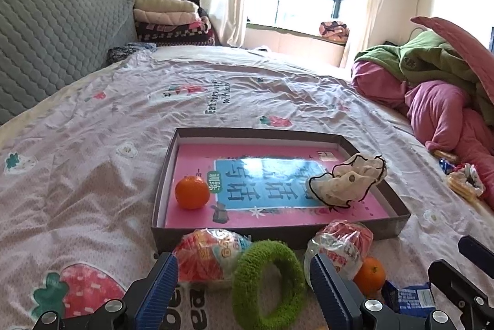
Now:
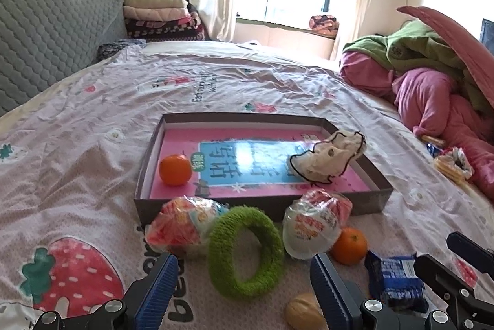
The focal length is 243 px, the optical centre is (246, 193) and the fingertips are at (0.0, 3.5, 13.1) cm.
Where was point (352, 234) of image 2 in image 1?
[372, 265]
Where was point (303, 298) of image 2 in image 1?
out of view
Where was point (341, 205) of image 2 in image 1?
[363, 237]
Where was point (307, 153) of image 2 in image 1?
[326, 176]
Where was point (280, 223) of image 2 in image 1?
[302, 254]
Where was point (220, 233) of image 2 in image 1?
[245, 273]
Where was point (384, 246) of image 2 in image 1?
[400, 273]
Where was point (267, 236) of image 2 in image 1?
[290, 270]
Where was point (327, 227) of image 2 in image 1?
[350, 262]
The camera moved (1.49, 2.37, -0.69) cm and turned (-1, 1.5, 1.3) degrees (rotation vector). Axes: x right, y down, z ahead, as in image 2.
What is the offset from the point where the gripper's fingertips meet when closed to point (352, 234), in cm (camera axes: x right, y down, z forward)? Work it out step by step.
In image 1: (372, 265)
Lens distortion: too large to triangulate
Estimated depth ≈ 21.3 cm
Right of the camera ≈ 10.1 cm
Down from the camera ≈ 3.9 cm
Offset = (right, down, depth) - fingertips = (10.1, 3.9, 21.3) - (0.0, 3.5, 13.1) = (10.1, 0.4, 8.2) cm
Would the fingertips close on that exact spot? no
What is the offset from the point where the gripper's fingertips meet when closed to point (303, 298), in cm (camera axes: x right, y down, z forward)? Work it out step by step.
In image 1: out of view, so can't triangulate
Estimated depth ≈ 17.0 cm
Right of the camera ≈ 4.3 cm
Down from the camera ≈ 8.0 cm
Offset = (right, down, depth) - fingertips = (4.3, 8.0, 17.0) - (0.0, 3.5, 13.1) = (4.3, 4.5, 3.9) cm
Would the fingertips close on that exact spot? no
